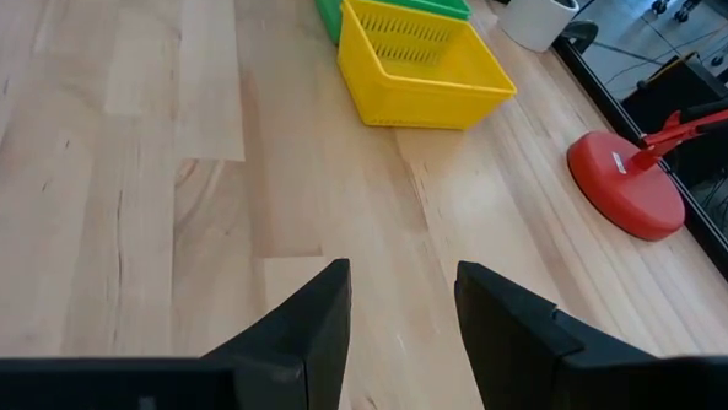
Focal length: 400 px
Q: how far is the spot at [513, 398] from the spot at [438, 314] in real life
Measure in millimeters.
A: I'd say 210 mm.
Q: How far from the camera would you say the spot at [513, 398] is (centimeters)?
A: The camera is 7 cm from the spot at [513, 398].
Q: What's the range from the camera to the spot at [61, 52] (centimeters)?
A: Somewhere near 29 cm.
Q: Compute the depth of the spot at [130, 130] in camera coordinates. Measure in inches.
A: Depth: 11 in.
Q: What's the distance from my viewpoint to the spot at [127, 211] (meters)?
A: About 0.24 m from the camera.
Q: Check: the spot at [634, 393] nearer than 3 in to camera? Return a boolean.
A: True
